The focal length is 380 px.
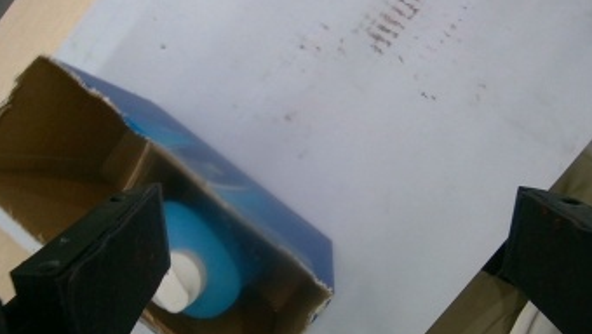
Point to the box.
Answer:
(216,181)

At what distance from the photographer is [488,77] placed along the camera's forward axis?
0.40 meters

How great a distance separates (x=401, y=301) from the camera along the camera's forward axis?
406 millimetres

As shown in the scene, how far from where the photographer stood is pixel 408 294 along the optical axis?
406 mm

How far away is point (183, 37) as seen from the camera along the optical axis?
41.0cm

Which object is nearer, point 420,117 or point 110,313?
point 110,313

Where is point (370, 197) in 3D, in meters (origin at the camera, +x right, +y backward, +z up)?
(0.080, -0.405, -0.033)

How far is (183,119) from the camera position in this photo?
411 millimetres

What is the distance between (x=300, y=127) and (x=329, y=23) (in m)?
0.12

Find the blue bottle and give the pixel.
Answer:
[208,260]

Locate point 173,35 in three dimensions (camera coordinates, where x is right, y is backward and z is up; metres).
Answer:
(-0.133, -0.410, 0.143)

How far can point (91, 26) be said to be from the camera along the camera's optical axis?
0.41 m

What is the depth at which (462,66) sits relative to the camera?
399mm

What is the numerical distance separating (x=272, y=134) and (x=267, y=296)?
0.568 feet

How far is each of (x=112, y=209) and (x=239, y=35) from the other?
358 millimetres

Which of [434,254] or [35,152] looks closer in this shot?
[35,152]

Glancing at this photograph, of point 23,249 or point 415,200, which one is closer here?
point 415,200

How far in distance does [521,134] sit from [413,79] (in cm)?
12.9

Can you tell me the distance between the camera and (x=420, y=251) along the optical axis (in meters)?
0.40
